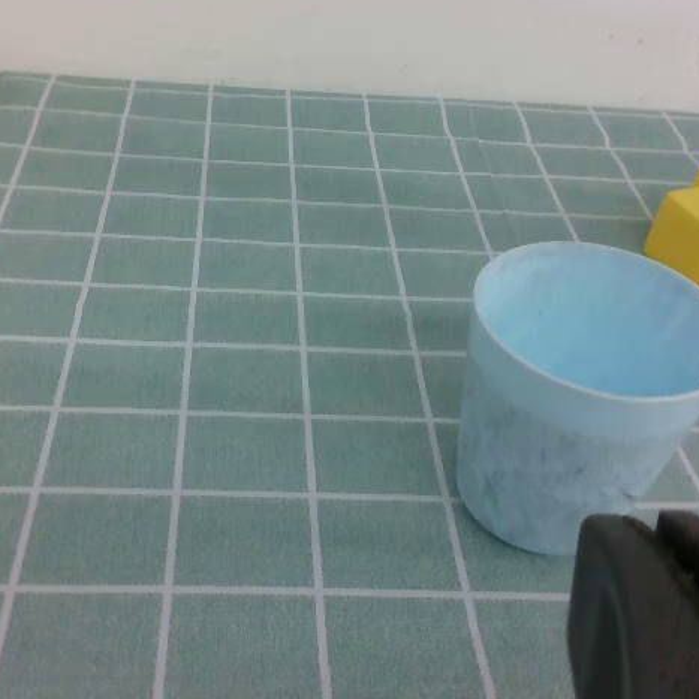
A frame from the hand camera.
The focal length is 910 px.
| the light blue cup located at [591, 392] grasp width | 7.3 centimeters |
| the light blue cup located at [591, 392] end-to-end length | 10.4 centimeters |
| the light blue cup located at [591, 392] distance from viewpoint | 25.2 centimeters |
